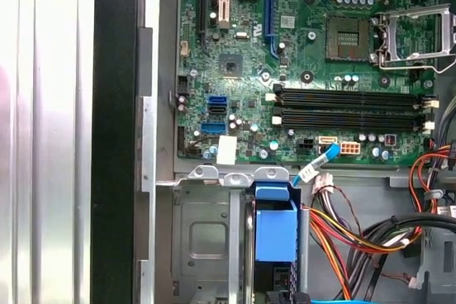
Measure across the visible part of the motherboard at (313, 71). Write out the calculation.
Physical size ≈ 24.5 cm
Opposite edges: (178, 70), (435, 73)
Size in pixels = √((435 − 178)² + (73 − 70)²) = 257 px
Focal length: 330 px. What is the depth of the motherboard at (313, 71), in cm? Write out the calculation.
Depth = focal length × physical size / size in pixels = 330 × 24.5 / 257 = 31.5 cm
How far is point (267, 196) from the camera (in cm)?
16.3
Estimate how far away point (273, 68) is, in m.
0.31
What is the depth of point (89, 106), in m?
0.32
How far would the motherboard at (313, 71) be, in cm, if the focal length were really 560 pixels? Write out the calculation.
Depth = focal length × physical size / size in pixels = 560 × 24.5 / 257 = 53.4 cm
